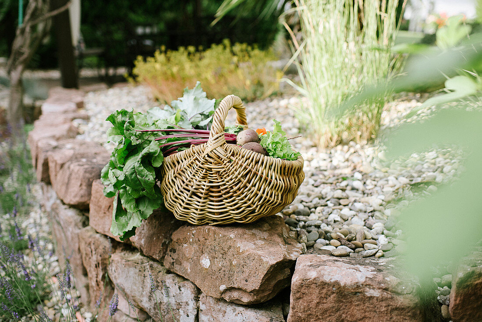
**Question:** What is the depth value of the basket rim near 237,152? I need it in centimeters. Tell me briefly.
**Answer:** 108 centimeters or so.

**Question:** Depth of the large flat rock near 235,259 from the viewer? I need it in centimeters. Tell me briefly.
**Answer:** Close to 112 centimeters.

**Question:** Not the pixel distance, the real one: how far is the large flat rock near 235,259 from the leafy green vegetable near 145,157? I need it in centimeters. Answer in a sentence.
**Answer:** It's about 34 centimeters.

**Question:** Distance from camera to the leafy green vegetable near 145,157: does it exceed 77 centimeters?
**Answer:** yep

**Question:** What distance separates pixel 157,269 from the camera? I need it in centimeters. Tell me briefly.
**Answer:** About 133 centimeters.

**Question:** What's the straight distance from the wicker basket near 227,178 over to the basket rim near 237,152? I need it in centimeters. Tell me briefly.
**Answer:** Roughly 7 centimeters in a straight line.

